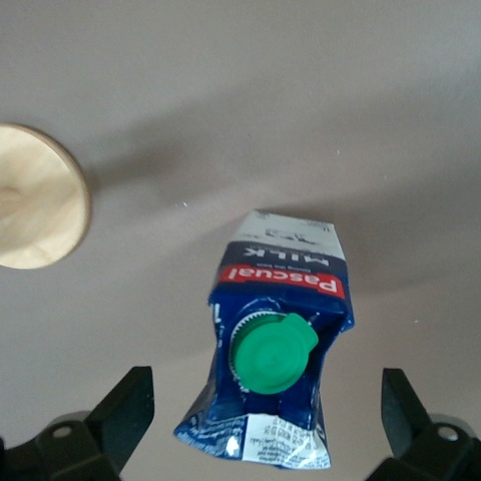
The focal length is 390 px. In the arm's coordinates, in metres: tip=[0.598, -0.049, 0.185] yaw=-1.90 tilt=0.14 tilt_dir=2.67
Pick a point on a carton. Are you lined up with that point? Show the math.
Carton: pixel (274, 346)
Going straight down, the gripper lands at: (267, 391)
Offset right in the picture: about 0.003 m
Offset up in the picture: about 0.024 m
Picture right, in the arm's axes = (cos(yaw), sin(yaw)) = (cos(-1.90), sin(-1.90)) = (-0.323, -0.946)
Picture up, in the arm's axes = (-sin(yaw), cos(yaw)) = (0.946, -0.323)
Move = offset right * picture right + offset up * picture up = 0.003 * (-0.323, -0.946) + 0.024 * (0.946, -0.323) = (0.022, -0.011) m
Target = tip + move = (0.598, -0.049) + (0.022, -0.011) = (0.620, -0.060) m
Distance to move = sqrt(0.022^2 + (-0.011)^2) = 0.025 m
Lined up (within 0.02 m)? 0.025 >= 0.02, so no
